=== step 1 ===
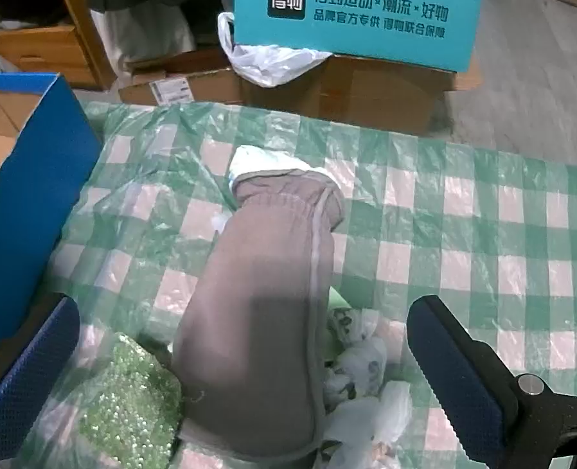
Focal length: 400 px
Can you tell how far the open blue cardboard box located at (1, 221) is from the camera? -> The camera is 24.8 cm from the open blue cardboard box located at (1, 221).
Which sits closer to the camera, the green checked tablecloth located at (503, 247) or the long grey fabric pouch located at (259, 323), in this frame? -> The nearer one is the long grey fabric pouch.
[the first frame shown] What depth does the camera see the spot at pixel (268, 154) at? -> Looks like 31.5 cm.
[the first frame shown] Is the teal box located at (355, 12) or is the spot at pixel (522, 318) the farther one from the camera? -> The teal box located at (355, 12) is further away.
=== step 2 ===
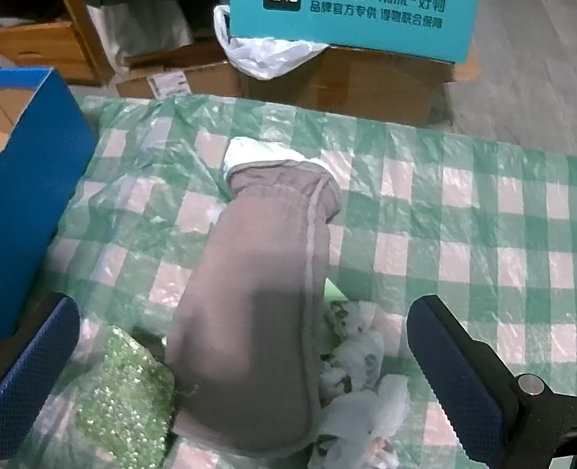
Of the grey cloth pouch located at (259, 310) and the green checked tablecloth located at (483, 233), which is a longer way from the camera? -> The green checked tablecloth.
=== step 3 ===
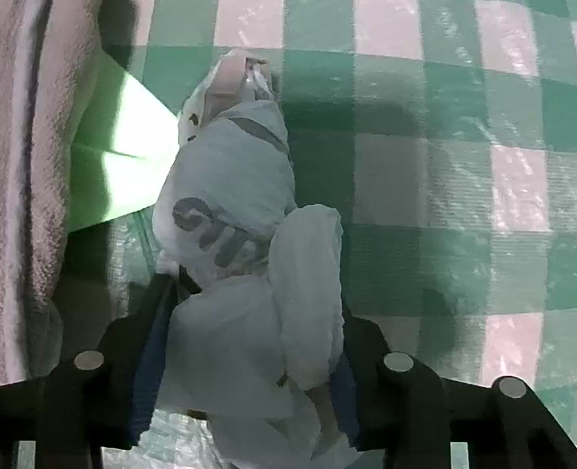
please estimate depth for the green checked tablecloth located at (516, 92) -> It's roughly 14.5 cm from the lens.
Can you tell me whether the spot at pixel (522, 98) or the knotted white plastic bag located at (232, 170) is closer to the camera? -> Should be the knotted white plastic bag located at (232, 170).
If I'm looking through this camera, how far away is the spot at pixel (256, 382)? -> Roughly 9.6 cm.
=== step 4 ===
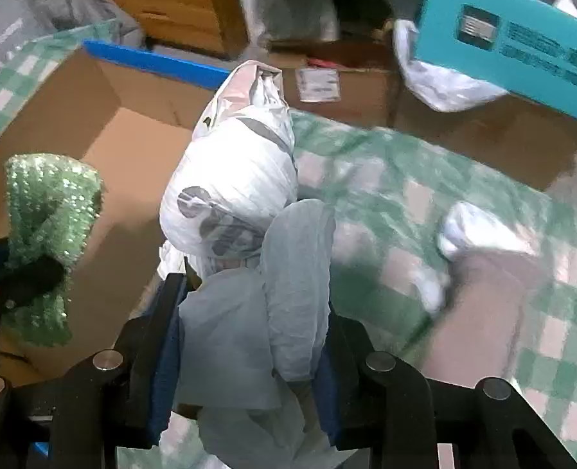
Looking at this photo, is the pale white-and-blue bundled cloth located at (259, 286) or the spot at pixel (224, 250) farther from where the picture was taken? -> Farther: the spot at pixel (224, 250)
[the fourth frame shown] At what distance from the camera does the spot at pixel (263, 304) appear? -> The camera is 10.2 cm from the spot at pixel (263, 304).
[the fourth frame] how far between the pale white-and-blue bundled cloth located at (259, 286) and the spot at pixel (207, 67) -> About 23.9 cm, straight-line.
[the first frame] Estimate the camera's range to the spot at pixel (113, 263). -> It's 30.6 cm away.
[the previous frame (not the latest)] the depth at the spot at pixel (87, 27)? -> Roughly 11.0 cm.
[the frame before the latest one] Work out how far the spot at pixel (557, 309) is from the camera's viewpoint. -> I'd say 14.3 cm.
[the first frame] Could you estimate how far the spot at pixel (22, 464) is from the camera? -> 22.7 cm or so.
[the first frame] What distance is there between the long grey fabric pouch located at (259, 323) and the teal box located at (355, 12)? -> The distance is about 41.9 cm.
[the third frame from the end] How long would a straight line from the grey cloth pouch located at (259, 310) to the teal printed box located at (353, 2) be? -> It comes to 41.5 cm.
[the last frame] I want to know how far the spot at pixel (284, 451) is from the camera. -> Its depth is about 10.5 cm.
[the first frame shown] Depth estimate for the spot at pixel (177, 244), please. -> That's 32.7 cm.
